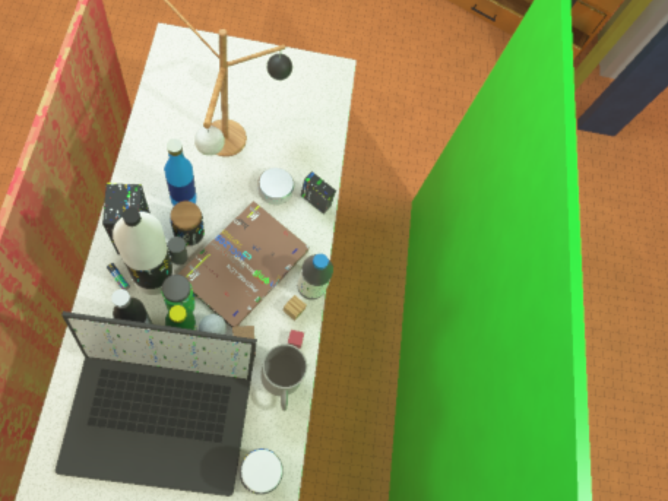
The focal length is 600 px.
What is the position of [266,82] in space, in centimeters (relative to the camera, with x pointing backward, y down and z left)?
(-152.4, -42.9, 17.3)

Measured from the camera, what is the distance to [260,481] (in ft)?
3.477

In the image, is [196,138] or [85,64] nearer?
[196,138]

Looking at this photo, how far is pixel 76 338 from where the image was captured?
110.4 centimetres

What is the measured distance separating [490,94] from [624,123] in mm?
1190

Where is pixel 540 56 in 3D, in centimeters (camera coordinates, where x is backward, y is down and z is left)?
(-127.9, -40.8, -43.1)

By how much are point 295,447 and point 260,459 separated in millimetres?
142

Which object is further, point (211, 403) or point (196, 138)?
point (211, 403)

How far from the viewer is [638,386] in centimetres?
215.4

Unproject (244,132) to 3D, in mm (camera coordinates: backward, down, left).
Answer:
(-1444, -287, 217)

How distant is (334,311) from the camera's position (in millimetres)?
2083

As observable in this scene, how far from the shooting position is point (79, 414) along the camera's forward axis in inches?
45.31

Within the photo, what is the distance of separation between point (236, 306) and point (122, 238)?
314mm

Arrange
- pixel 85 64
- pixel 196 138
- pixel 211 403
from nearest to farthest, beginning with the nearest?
pixel 196 138
pixel 211 403
pixel 85 64

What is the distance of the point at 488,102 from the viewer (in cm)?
156.7

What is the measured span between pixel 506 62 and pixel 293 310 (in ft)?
2.647

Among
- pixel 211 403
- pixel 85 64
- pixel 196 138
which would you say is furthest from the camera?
pixel 85 64

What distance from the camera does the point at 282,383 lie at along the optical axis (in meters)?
1.243

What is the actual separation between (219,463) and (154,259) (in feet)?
1.376

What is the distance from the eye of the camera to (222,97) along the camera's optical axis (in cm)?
127.8

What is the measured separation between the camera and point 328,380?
6.531 feet

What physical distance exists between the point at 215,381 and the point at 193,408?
67 mm
